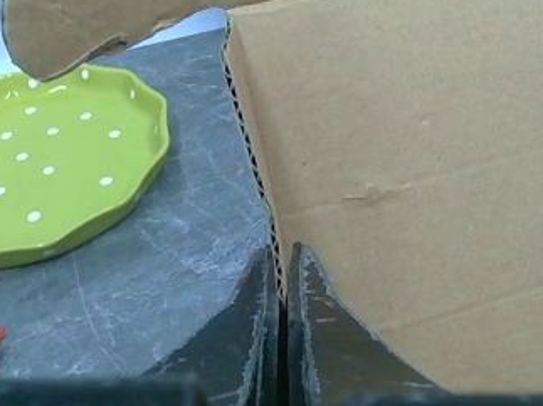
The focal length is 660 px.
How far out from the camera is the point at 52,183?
433mm

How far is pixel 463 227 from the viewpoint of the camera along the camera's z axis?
18.9 centimetres

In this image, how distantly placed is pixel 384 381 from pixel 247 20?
107 millimetres

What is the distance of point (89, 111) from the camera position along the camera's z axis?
1.595 ft

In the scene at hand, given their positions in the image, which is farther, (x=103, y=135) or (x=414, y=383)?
(x=103, y=135)

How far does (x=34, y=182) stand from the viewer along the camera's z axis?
43.7 cm

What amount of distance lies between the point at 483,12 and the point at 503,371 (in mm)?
107

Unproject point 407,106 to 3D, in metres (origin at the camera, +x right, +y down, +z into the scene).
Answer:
(0.037, -0.026, 0.178)

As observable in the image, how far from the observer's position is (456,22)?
178 millimetres

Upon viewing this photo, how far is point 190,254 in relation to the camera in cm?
38.8

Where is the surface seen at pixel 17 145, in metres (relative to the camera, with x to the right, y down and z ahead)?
(-0.177, -0.041, 0.466)

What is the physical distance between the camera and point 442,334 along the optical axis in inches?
7.49

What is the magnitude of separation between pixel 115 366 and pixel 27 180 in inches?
6.32

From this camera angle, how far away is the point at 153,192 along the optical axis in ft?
1.410

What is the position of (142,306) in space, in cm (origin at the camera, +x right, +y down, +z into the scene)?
(-7.0, 5.6, 36.5)

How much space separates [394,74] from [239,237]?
0.232 m

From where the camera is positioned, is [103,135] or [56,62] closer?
[56,62]

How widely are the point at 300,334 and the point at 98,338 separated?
27.7 centimetres

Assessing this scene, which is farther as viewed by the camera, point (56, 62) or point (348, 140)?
point (348, 140)

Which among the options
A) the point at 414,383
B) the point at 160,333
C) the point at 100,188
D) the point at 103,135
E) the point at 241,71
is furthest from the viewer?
the point at 103,135

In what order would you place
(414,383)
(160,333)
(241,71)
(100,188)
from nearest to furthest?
(414,383), (241,71), (160,333), (100,188)

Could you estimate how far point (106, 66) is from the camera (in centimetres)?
55.4

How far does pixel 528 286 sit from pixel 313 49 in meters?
0.098
